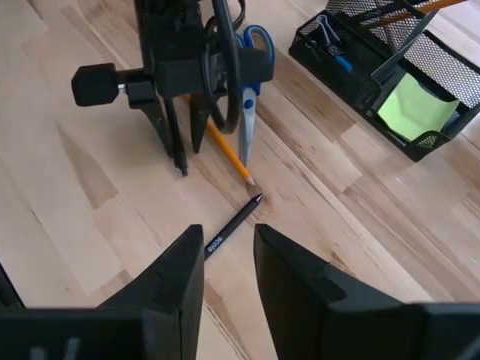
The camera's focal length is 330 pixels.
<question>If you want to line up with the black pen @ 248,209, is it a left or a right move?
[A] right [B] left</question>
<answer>[A] right</answer>
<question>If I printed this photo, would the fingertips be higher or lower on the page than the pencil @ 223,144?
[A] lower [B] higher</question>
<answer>[A] lower</answer>
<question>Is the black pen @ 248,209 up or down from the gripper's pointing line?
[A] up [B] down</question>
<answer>[B] down</answer>
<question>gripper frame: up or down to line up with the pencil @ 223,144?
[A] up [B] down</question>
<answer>[B] down</answer>
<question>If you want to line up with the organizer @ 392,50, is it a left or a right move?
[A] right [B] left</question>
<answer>[A] right</answer>
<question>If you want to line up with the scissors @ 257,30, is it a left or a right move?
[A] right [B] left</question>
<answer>[A] right</answer>
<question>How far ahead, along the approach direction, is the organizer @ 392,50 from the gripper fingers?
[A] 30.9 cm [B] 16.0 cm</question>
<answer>[A] 30.9 cm</answer>
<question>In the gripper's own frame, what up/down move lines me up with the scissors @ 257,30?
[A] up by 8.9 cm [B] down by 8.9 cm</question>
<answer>[A] up by 8.9 cm</answer>
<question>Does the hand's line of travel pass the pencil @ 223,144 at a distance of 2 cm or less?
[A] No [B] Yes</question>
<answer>[A] No</answer>
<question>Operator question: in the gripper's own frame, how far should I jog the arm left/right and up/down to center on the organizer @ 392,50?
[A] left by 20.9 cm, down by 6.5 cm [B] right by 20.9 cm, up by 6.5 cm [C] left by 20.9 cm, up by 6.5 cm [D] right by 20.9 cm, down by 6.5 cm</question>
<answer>[B] right by 20.9 cm, up by 6.5 cm</answer>
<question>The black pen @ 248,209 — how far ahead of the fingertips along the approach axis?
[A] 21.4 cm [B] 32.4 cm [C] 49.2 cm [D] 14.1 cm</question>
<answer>[A] 21.4 cm</answer>
